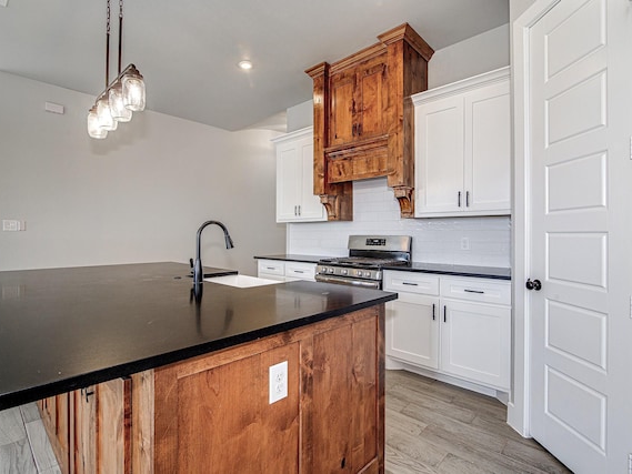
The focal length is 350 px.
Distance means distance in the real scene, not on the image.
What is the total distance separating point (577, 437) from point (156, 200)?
4.84 metres

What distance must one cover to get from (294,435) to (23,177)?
4.12 meters

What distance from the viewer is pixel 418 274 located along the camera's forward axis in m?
2.79

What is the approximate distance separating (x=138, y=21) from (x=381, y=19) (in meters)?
1.94

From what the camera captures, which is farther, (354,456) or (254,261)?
(254,261)

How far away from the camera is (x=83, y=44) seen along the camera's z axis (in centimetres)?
304

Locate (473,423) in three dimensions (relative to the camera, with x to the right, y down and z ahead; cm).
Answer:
(100, 118, 224)

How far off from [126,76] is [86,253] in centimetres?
301

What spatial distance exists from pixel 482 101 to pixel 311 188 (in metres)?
1.95

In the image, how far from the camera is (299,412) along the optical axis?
1201 mm

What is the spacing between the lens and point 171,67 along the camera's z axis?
347cm

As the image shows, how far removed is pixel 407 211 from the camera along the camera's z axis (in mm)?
3188

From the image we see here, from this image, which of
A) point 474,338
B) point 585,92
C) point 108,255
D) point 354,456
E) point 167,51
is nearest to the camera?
point 354,456

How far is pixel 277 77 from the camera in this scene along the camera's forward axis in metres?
3.75

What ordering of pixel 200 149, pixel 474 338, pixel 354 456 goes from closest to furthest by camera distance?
pixel 354 456, pixel 474 338, pixel 200 149

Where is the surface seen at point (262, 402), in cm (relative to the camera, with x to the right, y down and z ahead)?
(-17, 52, 108)

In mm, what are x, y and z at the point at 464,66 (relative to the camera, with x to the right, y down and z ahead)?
(1319, -1520, 3133)

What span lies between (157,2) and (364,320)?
2.68 meters

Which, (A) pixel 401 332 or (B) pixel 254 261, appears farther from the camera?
(B) pixel 254 261

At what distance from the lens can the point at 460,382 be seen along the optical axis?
276cm

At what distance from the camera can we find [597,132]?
166cm

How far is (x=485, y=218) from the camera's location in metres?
2.91

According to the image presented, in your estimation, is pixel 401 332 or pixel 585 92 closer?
pixel 585 92
